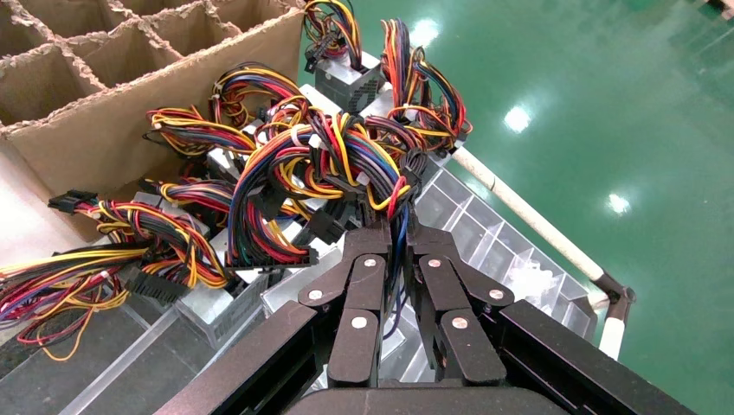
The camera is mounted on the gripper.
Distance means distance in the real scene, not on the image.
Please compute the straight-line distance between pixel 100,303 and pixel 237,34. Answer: 339 millimetres
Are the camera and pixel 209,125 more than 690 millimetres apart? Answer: nope
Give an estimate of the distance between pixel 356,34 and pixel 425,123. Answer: 164 millimetres
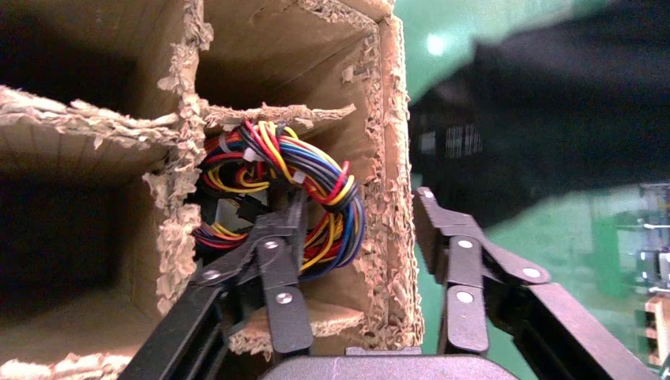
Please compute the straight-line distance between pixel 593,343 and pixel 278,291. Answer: 80 millimetres
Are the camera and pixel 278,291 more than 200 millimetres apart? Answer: nope
